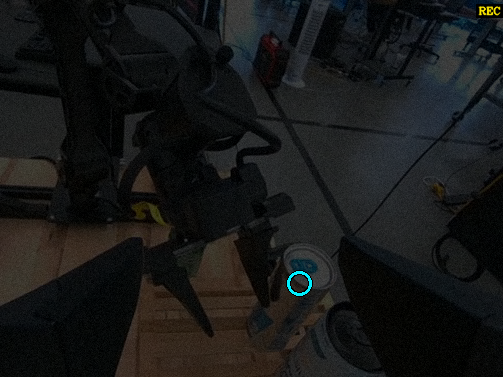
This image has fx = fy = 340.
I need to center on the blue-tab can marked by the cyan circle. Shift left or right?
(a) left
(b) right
b
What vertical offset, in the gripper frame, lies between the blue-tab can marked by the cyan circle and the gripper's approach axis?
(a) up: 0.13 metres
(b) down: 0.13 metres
b
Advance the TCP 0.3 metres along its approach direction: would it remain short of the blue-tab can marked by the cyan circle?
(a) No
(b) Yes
a
